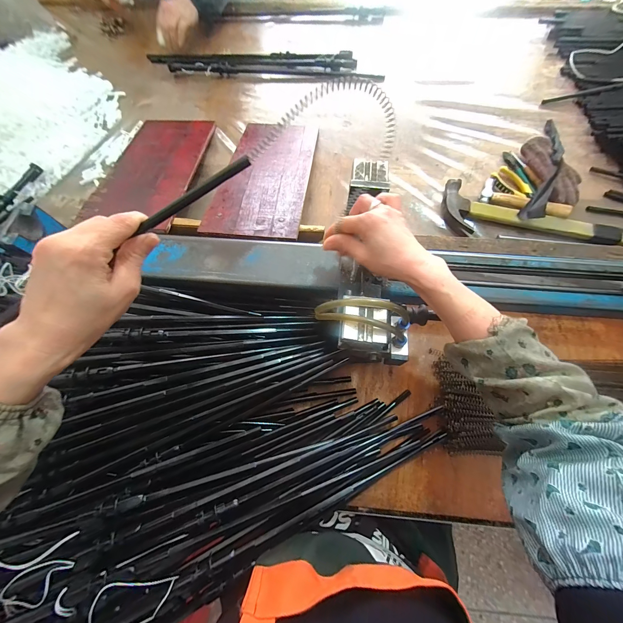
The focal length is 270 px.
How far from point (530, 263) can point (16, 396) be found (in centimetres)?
60.9

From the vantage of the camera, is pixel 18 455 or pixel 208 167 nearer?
pixel 18 455

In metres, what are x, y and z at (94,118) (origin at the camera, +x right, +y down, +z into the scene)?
(-0.542, -0.482, 0.674)

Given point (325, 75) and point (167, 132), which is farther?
point (325, 75)

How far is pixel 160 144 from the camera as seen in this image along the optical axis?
2.005ft

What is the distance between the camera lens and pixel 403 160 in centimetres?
60.0

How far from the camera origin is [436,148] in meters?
0.608

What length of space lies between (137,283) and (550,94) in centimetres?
97.8

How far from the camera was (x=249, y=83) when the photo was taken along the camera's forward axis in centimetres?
70.8

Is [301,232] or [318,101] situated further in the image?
[318,101]

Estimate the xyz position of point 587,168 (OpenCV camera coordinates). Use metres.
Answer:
(0.599, -0.310, 0.584)

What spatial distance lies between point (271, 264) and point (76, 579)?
1.417 ft

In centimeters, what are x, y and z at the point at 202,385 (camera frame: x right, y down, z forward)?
(-15.4, 10.4, 37.9)

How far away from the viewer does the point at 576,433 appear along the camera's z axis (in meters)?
0.217

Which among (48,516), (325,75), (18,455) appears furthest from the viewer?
(325,75)

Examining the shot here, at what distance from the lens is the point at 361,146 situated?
61.8 centimetres

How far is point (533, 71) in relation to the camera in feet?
2.277

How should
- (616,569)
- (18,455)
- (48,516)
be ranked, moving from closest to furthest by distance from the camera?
(616,569) → (18,455) → (48,516)

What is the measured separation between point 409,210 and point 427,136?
21.4 cm

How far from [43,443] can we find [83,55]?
3.564ft

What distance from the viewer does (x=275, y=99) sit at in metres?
0.681

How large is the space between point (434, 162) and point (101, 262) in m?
0.654

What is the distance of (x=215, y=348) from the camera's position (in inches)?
15.71
